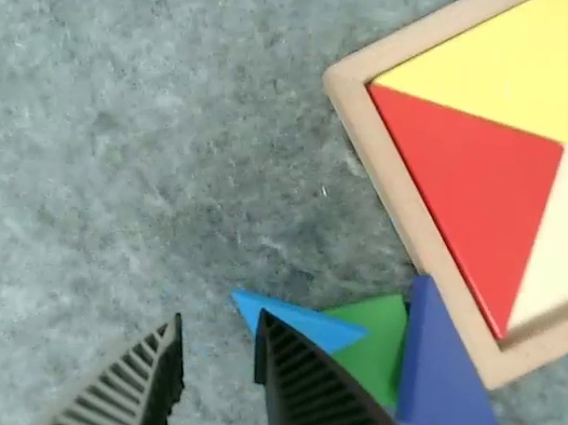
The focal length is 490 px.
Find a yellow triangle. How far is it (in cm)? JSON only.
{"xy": [512, 70], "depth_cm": 15.1}
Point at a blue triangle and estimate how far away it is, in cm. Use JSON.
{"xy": [443, 394], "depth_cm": 14.6}
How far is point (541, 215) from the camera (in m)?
0.15
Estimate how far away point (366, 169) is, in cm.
16.0
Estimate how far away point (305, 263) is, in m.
0.16
